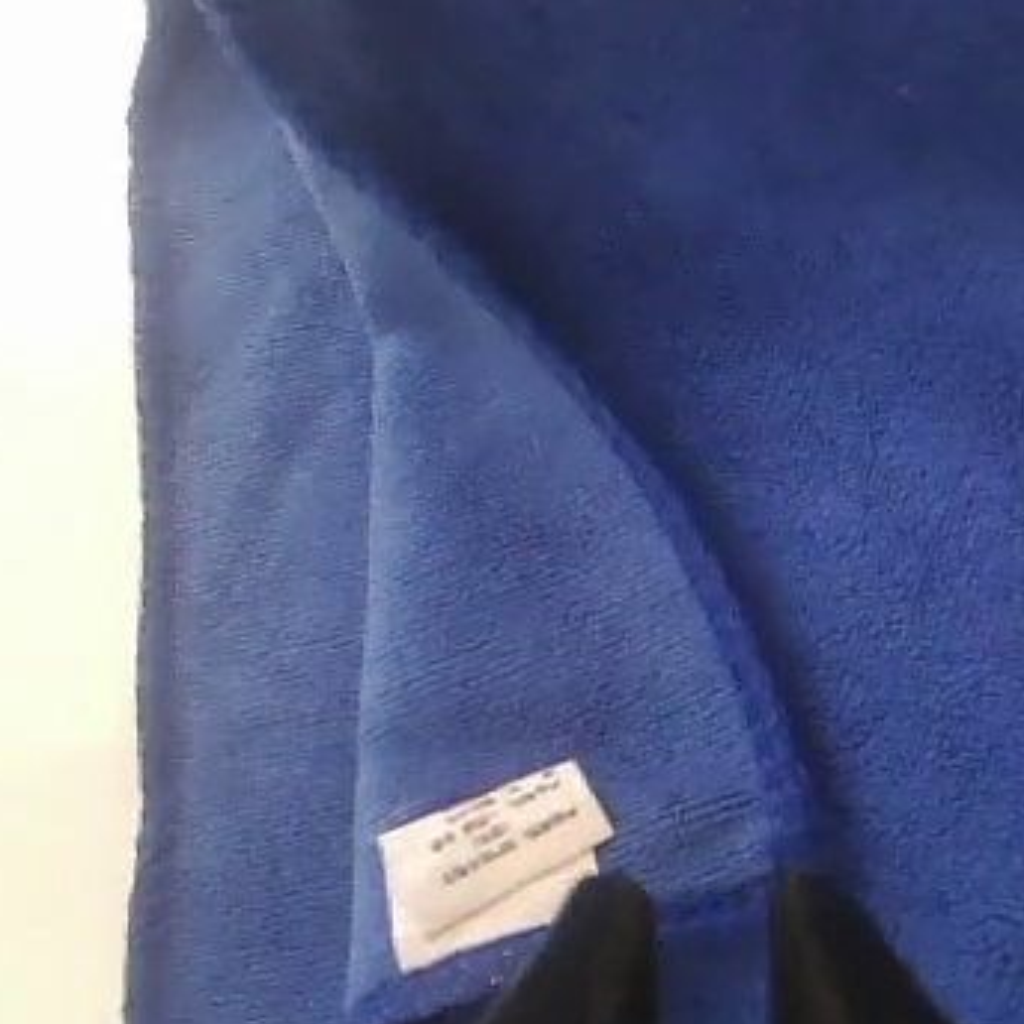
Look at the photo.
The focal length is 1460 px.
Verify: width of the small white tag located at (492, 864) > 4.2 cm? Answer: no
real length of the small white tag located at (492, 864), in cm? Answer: 2.8 cm
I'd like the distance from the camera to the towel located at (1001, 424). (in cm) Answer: 18.1 cm
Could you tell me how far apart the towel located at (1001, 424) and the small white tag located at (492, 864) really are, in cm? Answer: 8.2 cm
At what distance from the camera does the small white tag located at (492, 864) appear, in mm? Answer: 177 mm
